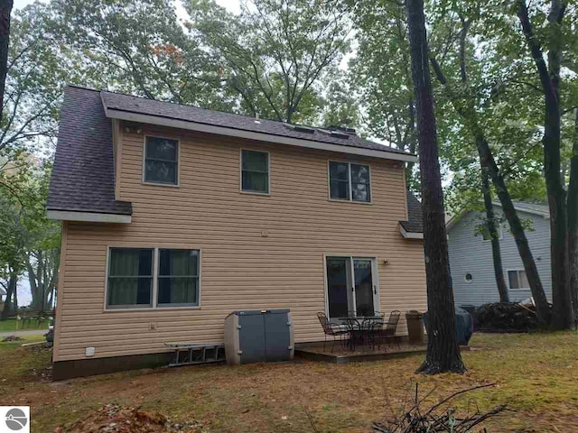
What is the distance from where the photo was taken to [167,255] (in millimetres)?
8656

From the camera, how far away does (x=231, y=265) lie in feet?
30.4

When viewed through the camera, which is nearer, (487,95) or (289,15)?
(487,95)

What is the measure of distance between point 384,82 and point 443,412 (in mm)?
17387

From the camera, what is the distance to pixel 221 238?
9.30 metres

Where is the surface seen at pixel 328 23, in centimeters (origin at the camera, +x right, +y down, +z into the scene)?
(203, -998, 2131)

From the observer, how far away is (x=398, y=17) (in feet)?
47.2

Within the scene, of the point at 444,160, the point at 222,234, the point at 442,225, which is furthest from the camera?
the point at 444,160

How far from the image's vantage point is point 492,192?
1669 centimetres

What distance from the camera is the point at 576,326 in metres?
12.3

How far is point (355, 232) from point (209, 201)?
13.0 feet

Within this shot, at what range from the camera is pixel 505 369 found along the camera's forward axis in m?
6.43

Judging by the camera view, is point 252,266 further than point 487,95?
No

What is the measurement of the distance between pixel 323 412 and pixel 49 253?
37143 mm

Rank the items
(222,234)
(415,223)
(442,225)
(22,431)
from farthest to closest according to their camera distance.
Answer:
(415,223), (222,234), (442,225), (22,431)

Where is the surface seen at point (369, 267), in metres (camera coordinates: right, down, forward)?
(2.14, 1.35, 10.90)

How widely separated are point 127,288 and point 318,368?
4.03 metres

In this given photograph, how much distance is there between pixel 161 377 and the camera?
717 cm

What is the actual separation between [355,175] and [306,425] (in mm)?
8188

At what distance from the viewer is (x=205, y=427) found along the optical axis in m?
4.08

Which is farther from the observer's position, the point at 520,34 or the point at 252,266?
the point at 520,34

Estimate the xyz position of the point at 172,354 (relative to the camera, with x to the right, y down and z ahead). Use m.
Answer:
(-2.38, 2.80, 8.37)

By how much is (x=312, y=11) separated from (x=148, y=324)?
58.9 feet
